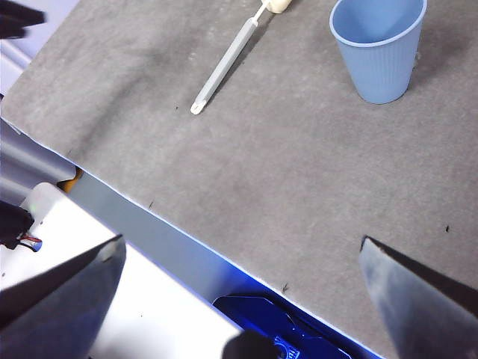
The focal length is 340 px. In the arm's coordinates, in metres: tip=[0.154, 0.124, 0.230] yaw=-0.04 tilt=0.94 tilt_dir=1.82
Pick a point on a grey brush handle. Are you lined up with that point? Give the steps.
Grey brush handle: at (241, 39)
Where the gripper would land if lowered straight down: (326, 317)
Gap right in the image ≈ -0.076 m
Gap up in the image ≈ 0.374 m
Image right, in the arm's axes = (cos(yaw), sin(yaw)) = (cos(-0.04), sin(-0.04)) = (0.999, -0.040)
Image up, in the arm's axes = (-sin(yaw), cos(yaw)) = (0.040, 0.999)
Move = gap right × image right + gap up × image up = -0.076 × (0.999, -0.040) + 0.374 × (0.040, 0.999) = (-0.061, 0.377) m
Goal = tip + move = (0.154, 0.124) + (-0.061, 0.377) = (0.093, 0.501) m
Length of the move = √((-0.061)² + 0.377²) = 0.382 m
Lined up (within 0.02 m)? 0.382 ≥ 0.02, so no
